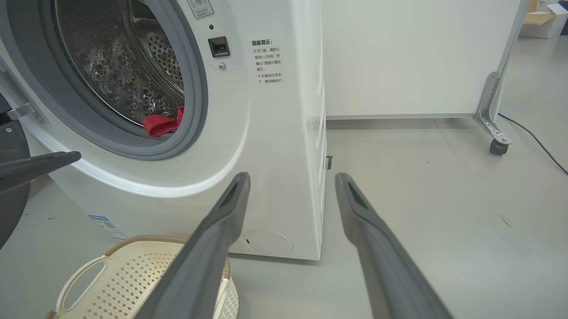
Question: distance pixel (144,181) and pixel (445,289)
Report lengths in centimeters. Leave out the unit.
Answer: 61.3

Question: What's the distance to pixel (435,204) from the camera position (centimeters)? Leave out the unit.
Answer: 56.8

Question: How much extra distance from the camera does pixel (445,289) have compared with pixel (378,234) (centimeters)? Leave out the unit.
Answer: 33.4

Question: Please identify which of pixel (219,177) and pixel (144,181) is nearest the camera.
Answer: pixel (219,177)

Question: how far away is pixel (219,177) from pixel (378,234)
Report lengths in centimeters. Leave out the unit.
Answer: 31.1

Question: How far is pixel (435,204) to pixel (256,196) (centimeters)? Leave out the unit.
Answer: 49.6

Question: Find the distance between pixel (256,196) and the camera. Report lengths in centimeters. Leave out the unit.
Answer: 36.2

